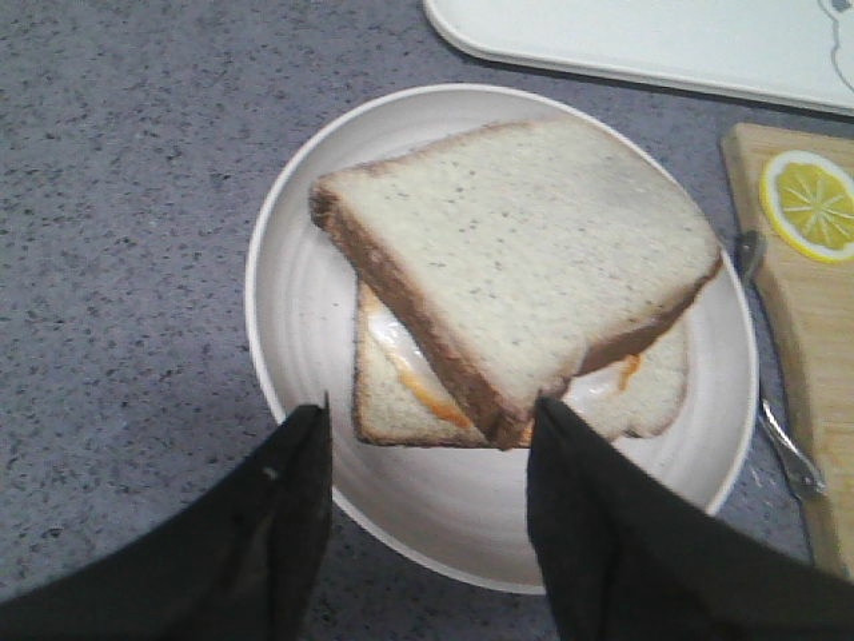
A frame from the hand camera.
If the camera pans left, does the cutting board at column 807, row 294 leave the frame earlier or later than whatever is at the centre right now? earlier
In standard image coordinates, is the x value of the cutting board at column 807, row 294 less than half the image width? no
